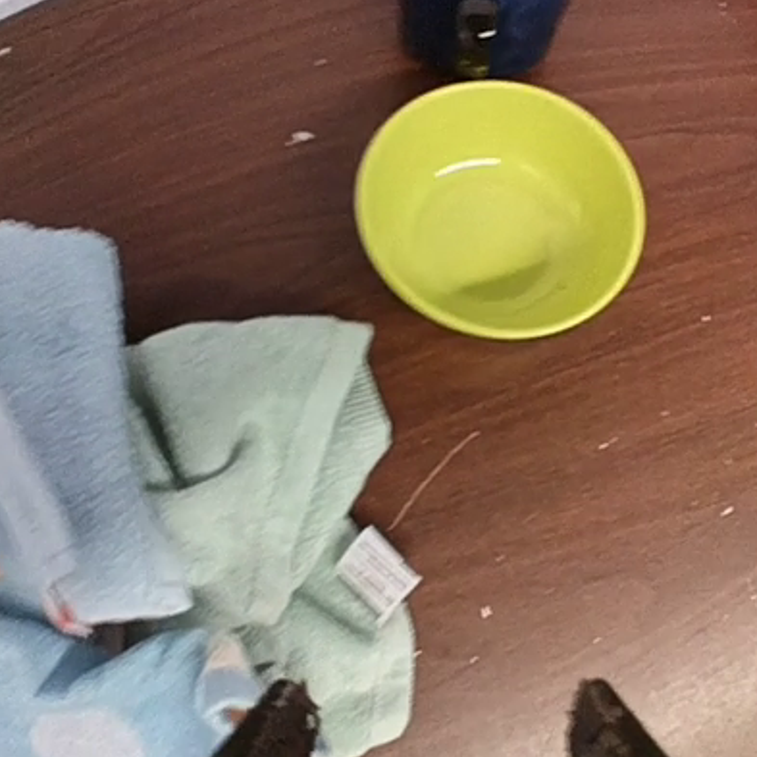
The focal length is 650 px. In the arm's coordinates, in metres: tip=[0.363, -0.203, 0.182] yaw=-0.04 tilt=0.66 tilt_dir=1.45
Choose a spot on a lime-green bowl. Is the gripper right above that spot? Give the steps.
Lime-green bowl: pixel (499, 199)
Where the gripper would land: (412, 597)
Error right in the image ≈ 0.037 m
Error up in the image ≈ 0.175 m
Image right, in the arm's axes = (cos(yaw), sin(yaw)) = (cos(-0.04), sin(-0.04)) = (0.999, -0.040)
Image up, in the arm's axes = (-sin(yaw), cos(yaw)) = (0.040, 0.999)
Move = error right × image right + error up × image up = 0.037 × (0.999, -0.040) + 0.175 × (0.040, 0.999) = (0.044, 0.173) m
New position = tip + move = (0.363, -0.203) + (0.044, 0.173) = (0.407, -0.030) m
Length of the move = √(0.044² + 0.173²) = 0.179 m
Lined up (within 0.02 m)? 0.179 ≥ 0.02, so no
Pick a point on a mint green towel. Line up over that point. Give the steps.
Mint green towel: pixel (259, 424)
Where the gripper would land: (412, 597)
Error right in the image ≈ -0.061 m
Error up in the image ≈ 0.068 m
Image right, in the arm's axes = (cos(yaw), sin(yaw)) = (cos(-0.04), sin(-0.04)) = (0.999, -0.040)
Image up, in the arm's axes = (-sin(yaw), cos(yaw)) = (0.040, 0.999)
Move = error right × image right + error up × image up = -0.061 × (0.999, -0.040) + 0.068 × (0.040, 0.999) = (-0.058, 0.070) m
New position = tip + move = (0.363, -0.203) + (-0.058, 0.070) = (0.305, -0.133) m
Length of the move = √((-0.058)² + 0.070²) = 0.091 m
Lined up to begin with (within 0.02 m)? 0.091 ≥ 0.02, so no
